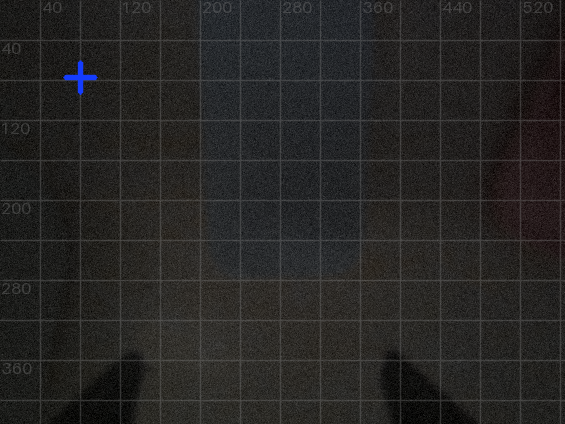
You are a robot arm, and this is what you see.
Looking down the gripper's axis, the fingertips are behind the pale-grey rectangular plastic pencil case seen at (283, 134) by 67 mm.
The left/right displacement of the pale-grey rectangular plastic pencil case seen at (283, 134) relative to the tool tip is 9 mm to the right.
